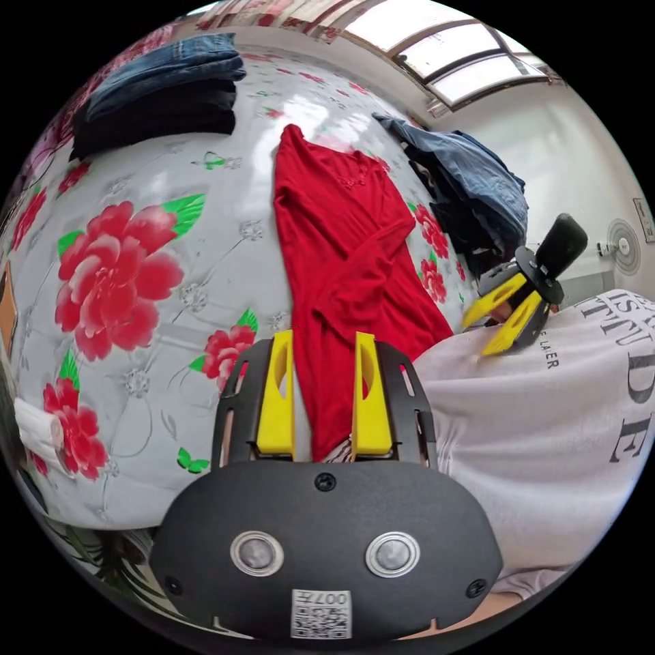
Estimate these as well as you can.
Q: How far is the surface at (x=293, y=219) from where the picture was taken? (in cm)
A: Measured from the camera, the surface at (x=293, y=219) is 25.3 cm away.
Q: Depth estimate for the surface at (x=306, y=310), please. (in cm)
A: The range from the camera to the surface at (x=306, y=310) is 24.9 cm.
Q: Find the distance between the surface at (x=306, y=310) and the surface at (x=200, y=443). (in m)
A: The distance from the surface at (x=306, y=310) to the surface at (x=200, y=443) is 0.207 m.
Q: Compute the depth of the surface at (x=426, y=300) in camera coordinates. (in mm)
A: From where the picture was taken, the surface at (x=426, y=300) is about 378 mm away.
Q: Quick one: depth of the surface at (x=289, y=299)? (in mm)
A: The depth of the surface at (x=289, y=299) is 245 mm.
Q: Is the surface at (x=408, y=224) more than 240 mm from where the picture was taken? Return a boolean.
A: True
